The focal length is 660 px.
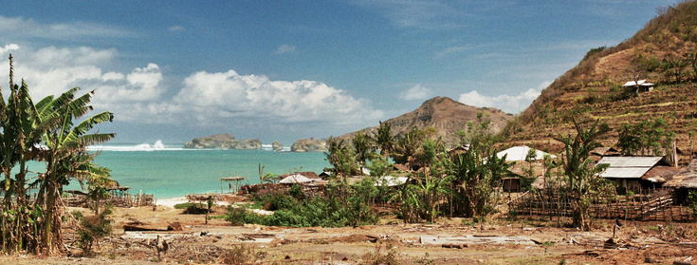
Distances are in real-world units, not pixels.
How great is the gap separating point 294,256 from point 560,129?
1688 inches

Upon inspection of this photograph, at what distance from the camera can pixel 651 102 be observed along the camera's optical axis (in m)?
57.7

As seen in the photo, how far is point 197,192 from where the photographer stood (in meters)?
57.0

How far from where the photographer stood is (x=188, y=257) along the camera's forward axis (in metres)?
17.9

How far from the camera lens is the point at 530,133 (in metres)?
58.2

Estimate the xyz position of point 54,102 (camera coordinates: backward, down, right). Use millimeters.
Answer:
(-17121, -827, -7924)

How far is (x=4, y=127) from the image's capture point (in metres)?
16.7

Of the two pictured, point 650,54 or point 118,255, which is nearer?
point 118,255

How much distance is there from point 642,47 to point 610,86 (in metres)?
12.6

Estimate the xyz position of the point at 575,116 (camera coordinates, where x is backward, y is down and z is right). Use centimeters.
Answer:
(-5703, -125, 1836)

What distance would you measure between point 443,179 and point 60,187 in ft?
54.0

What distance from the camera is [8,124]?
657 inches

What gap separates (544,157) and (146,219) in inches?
738

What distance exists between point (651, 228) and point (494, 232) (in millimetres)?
5235

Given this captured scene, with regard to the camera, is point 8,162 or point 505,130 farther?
point 505,130

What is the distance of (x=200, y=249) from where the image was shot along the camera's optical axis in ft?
61.8

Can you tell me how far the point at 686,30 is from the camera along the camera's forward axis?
240 feet

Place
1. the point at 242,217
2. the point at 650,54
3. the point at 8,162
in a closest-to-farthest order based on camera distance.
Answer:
the point at 8,162 → the point at 242,217 → the point at 650,54

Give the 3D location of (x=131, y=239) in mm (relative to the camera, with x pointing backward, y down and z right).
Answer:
(-19606, 3286, -6671)

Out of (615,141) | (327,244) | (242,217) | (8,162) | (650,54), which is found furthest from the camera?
(650,54)

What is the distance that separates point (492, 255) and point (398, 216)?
10.5 metres

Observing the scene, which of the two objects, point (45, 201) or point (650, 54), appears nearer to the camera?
point (45, 201)

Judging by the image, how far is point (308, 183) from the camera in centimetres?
3740
